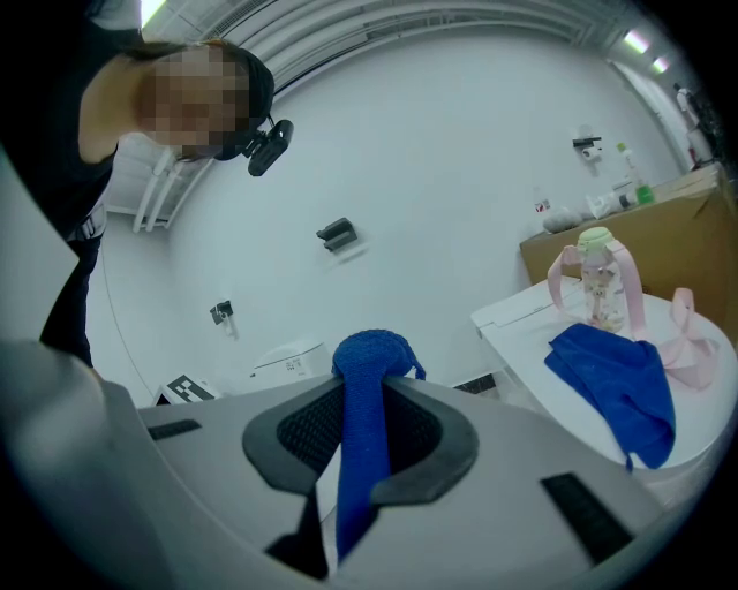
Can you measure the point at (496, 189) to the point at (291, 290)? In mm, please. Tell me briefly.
About 1257 millimetres, straight-line.
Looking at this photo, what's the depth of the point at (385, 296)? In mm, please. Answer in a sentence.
It's 862 millimetres away.
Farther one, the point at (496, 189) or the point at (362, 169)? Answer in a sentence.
I'd go with the point at (362, 169).
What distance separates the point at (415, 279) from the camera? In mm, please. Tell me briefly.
818 millimetres.
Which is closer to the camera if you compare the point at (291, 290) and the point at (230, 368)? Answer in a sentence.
The point at (291, 290) is in front.
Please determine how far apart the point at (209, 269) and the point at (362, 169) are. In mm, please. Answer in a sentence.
I'd say 1514 millimetres.
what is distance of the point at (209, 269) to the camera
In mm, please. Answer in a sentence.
The camera is 1244 millimetres from the point at (209, 269).
